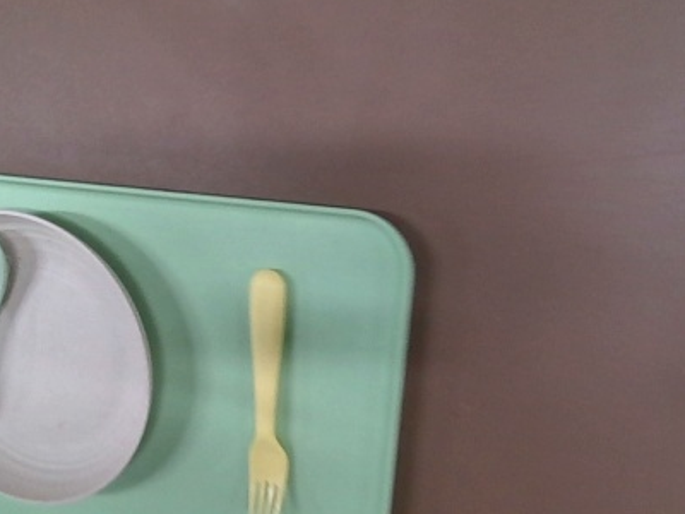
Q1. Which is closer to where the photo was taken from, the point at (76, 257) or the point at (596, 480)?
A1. the point at (596, 480)

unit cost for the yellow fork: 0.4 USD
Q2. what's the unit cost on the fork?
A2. The fork costs 0.4 USD per unit.

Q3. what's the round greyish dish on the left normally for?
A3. It's normally used for holding or serving food.

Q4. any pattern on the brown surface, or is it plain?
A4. It looks mostly plain, with no bold pattern on it.

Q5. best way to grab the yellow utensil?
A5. Grip it gently around the middle of the handle and lift straight up, keeping clear of the tines.

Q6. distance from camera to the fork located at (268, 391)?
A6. 399 millimetres

